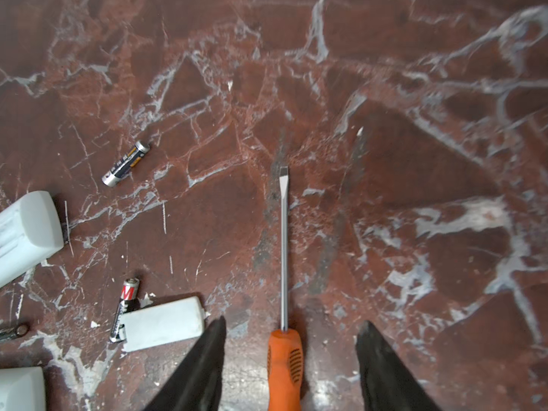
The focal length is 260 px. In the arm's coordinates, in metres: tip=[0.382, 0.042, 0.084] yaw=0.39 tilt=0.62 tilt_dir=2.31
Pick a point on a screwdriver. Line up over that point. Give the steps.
Screwdriver: pixel (283, 256)
Spot straight below the gripper: (312, 280)
Offset right in the image ≈ -0.020 m
Offset up in the image ≈ 0.015 m
Image right, in the arm's axes = (cos(yaw), sin(yaw)) = (cos(0.39), sin(0.39)) = (0.925, 0.380)
Image up, in the arm's axes = (-sin(yaw), cos(yaw)) = (-0.380, 0.925)
Move = offset right × image right + offset up × image up = -0.020 × (0.925, 0.380) + 0.015 × (-0.380, 0.925) = (-0.024, 0.006) m
Goal = tip + move = (0.382, 0.042) + (-0.024, 0.006) = (0.358, 0.048) m
Length of the move = √((-0.024)² + 0.006²) = 0.025 m
Lined up before the move (within 0.02 m)? 0.025 ≥ 0.02, so no
